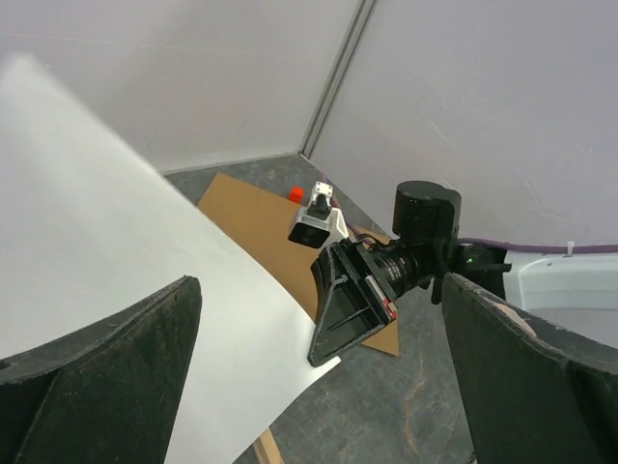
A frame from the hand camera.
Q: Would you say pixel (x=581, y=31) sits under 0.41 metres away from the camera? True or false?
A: false
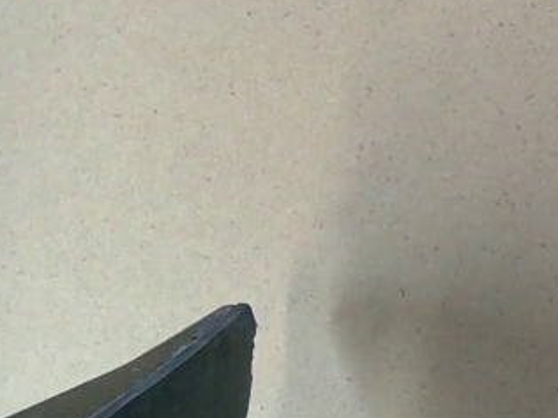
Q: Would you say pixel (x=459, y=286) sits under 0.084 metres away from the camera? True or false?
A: false
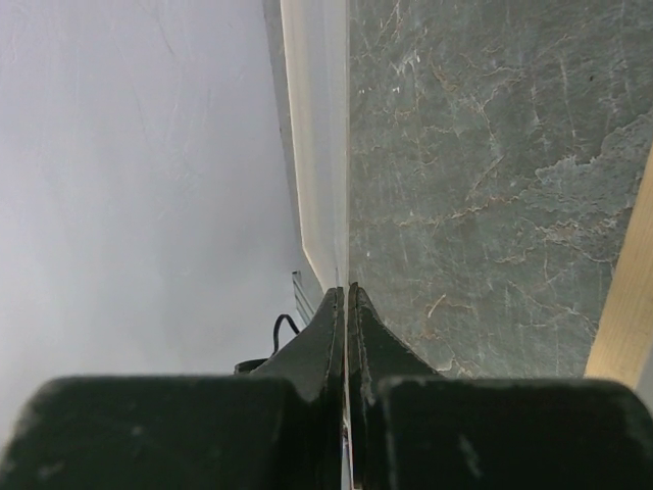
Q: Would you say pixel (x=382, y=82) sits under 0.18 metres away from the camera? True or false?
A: false
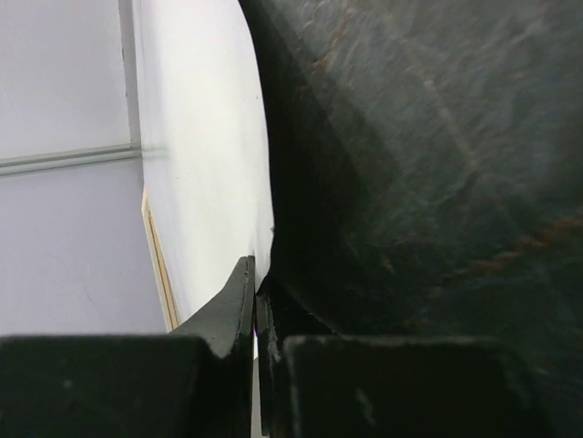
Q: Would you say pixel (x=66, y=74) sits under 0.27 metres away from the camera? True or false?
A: false
